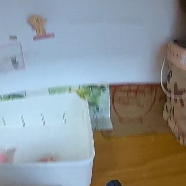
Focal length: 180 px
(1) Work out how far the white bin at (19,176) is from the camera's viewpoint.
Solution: 24.8 centimeters
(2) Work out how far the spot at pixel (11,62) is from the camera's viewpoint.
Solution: 40.4 centimeters
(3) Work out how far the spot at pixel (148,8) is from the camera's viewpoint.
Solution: 38.7 centimeters
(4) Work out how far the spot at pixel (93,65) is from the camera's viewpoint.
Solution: 43.1 centimeters
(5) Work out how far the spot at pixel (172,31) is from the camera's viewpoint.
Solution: 41.3 centimeters
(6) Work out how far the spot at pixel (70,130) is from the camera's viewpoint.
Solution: 44.6 centimeters
